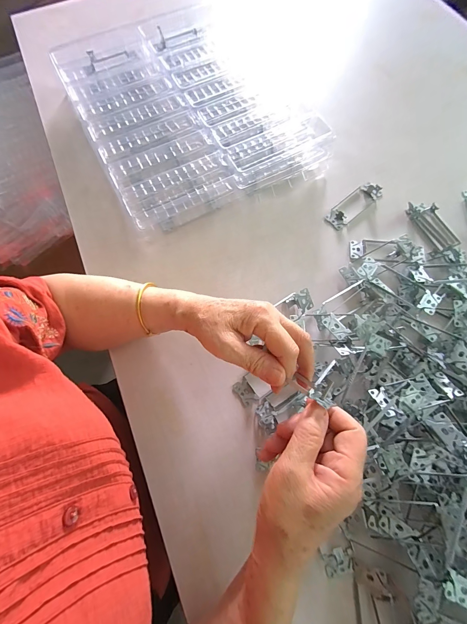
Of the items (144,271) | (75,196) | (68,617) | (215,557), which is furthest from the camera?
(75,196)

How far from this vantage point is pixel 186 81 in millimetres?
520

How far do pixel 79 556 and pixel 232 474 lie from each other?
16.8 cm

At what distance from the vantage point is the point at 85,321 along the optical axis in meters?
0.344

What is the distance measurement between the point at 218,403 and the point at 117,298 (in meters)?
0.181

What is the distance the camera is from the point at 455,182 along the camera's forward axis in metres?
0.456

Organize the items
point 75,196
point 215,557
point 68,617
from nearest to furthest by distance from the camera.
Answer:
point 68,617, point 215,557, point 75,196

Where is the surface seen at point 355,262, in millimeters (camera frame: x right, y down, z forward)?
(179, -72, 407)

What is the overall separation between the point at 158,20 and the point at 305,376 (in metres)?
0.700

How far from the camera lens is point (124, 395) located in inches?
14.29

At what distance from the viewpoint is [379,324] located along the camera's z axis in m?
0.331

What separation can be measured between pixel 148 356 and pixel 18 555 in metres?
0.226

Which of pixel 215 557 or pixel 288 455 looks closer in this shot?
pixel 288 455

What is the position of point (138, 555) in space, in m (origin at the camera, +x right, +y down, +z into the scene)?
(-0.081, 0.208, 0.238)

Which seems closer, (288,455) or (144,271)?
(288,455)

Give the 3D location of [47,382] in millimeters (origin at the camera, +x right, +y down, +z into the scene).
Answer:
(-179, 68, 268)

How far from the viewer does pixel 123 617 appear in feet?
0.653

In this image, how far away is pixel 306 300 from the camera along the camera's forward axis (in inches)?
15.25

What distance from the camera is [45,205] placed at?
0.607m

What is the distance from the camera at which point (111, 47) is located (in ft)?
1.668

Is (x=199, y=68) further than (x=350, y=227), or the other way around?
(x=199, y=68)

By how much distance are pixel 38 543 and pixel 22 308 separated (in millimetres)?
212

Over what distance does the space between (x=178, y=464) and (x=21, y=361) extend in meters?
0.207
